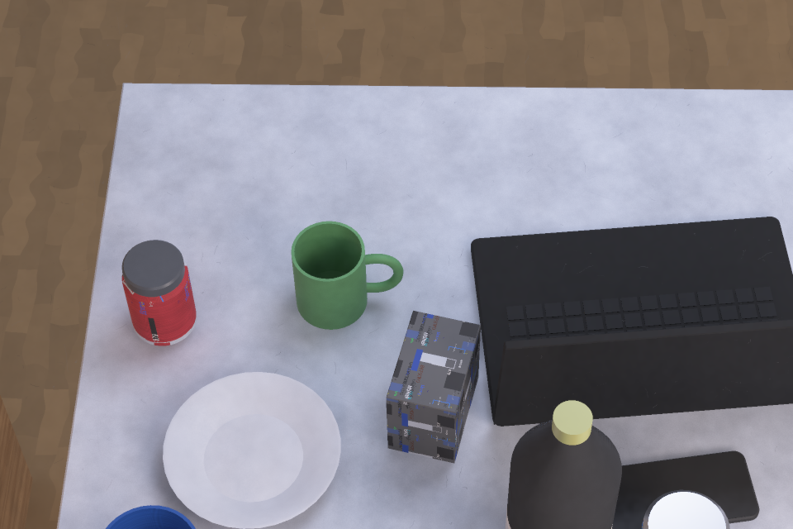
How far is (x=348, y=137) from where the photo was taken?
190.3 centimetres

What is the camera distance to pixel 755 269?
5.852ft

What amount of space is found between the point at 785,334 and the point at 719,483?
188mm

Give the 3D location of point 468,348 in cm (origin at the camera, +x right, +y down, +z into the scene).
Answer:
(6.6, 7.7, 163.7)

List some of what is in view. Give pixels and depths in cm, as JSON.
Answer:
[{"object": "plate", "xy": [251, 450], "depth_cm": 168.4}, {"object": "mug", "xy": [333, 260], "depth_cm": 178.5}]

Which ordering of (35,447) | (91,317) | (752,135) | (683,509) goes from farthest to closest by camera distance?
(35,447) > (752,135) > (91,317) > (683,509)

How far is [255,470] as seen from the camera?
1671mm

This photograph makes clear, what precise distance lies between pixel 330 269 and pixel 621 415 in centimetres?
32.9

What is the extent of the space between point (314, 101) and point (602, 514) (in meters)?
0.694

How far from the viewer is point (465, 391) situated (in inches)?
64.57

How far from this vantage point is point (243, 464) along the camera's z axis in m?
1.675

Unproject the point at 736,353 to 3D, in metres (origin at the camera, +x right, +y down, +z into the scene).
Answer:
(0.299, 0.078, 1.568)

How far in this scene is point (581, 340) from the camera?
1516 millimetres

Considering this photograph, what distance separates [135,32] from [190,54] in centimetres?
11.6

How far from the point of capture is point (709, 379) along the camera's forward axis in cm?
162.5

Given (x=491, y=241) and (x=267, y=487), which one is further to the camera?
(x=491, y=241)

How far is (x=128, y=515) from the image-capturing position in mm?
1538

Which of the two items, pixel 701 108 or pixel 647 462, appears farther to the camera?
pixel 701 108
